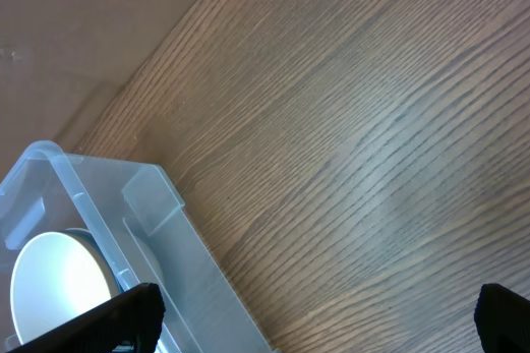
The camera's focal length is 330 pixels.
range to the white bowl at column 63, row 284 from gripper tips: 42.4 centimeters
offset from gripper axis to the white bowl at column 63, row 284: left: 29.8 centimeters, then down: 19.9 centimeters
